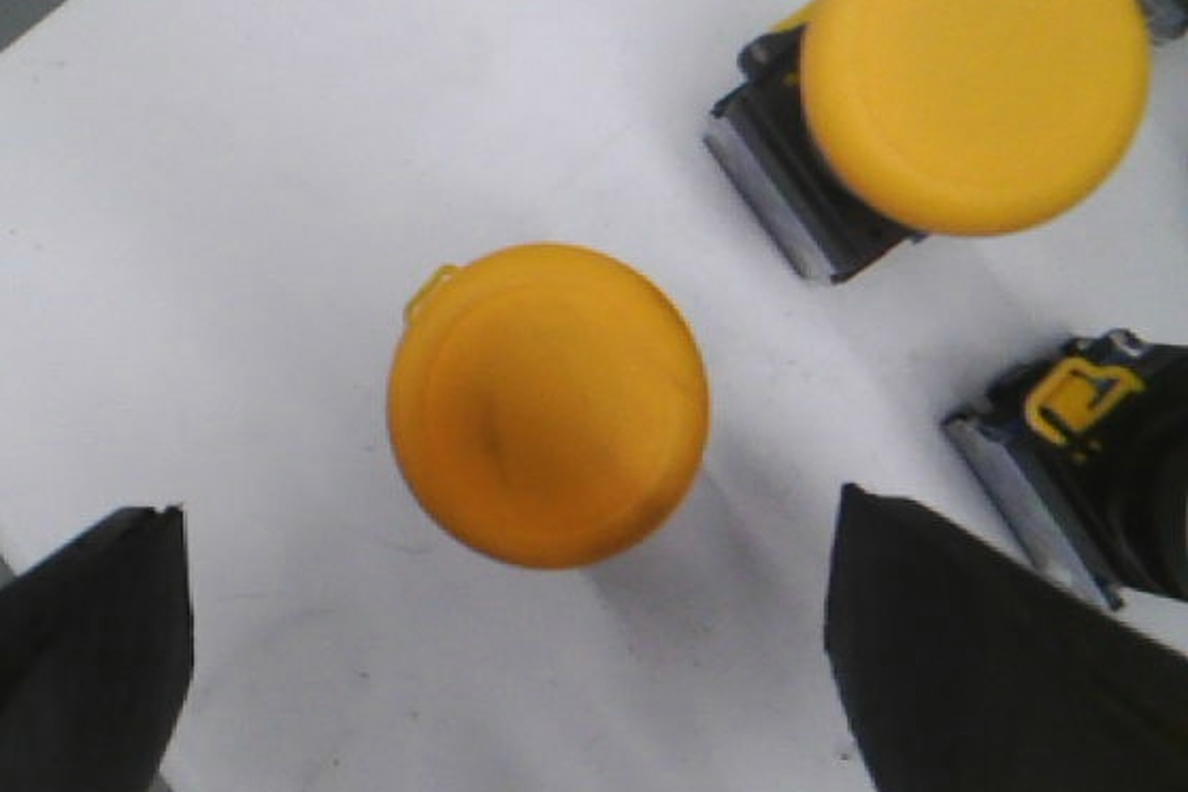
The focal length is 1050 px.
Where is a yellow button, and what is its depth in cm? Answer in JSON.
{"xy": [546, 382], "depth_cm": 12.3}
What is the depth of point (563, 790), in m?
0.20
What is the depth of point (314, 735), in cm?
19.8
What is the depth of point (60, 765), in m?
0.09
